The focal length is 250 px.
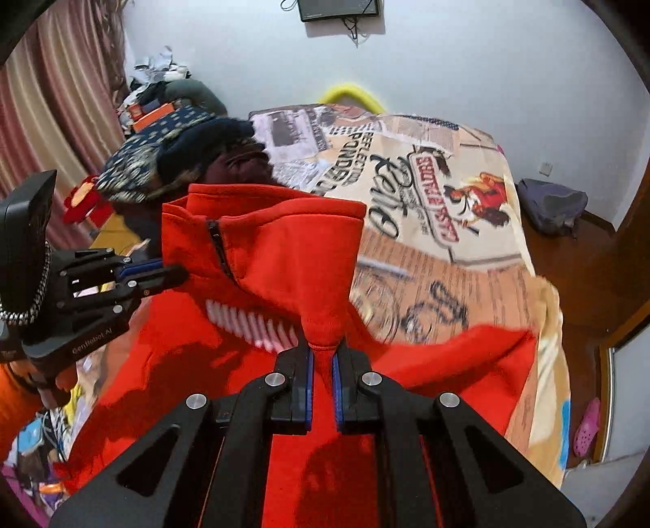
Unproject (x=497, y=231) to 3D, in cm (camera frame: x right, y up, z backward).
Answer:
(34.4, 7.1, -38.3)

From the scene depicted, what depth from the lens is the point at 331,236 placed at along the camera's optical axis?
10.5 cm

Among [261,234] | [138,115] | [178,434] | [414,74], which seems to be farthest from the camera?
[138,115]

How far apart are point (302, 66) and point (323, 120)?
2.658 feet

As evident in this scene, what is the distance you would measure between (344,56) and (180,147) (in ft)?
3.96

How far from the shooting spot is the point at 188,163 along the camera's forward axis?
252 millimetres

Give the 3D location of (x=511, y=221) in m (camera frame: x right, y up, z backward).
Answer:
(0.403, 0.098, -0.396)

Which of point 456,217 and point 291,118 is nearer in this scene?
point 456,217

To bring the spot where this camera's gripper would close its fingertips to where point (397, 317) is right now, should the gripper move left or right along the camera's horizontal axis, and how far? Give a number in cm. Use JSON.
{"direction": "right", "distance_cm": 10.0}

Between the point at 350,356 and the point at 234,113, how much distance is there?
1768 mm

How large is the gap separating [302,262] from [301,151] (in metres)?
0.55

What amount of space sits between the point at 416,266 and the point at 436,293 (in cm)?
5.1

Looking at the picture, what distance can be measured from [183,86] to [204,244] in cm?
156.6

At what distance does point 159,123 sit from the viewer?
319 millimetres

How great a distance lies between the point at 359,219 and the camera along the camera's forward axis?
0.11 meters

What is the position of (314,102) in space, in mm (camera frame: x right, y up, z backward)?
(-13, 948, -1203)

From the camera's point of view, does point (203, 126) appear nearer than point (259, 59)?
Yes

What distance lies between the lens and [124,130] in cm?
110.4

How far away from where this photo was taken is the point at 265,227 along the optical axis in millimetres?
129

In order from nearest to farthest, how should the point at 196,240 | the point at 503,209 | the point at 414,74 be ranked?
the point at 196,240 < the point at 503,209 < the point at 414,74

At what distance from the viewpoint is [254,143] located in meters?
0.36

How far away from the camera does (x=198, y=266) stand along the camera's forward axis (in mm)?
175

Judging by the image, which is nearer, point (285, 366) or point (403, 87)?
point (285, 366)

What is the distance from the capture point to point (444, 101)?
37.28 inches

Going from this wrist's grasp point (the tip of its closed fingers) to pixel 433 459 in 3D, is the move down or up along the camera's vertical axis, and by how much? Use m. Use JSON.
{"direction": "down", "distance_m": 0.017}

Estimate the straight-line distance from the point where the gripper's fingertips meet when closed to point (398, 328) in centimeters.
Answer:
18.9

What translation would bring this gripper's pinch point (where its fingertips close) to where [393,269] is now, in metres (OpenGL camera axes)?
(0.106, 0.035, -0.210)
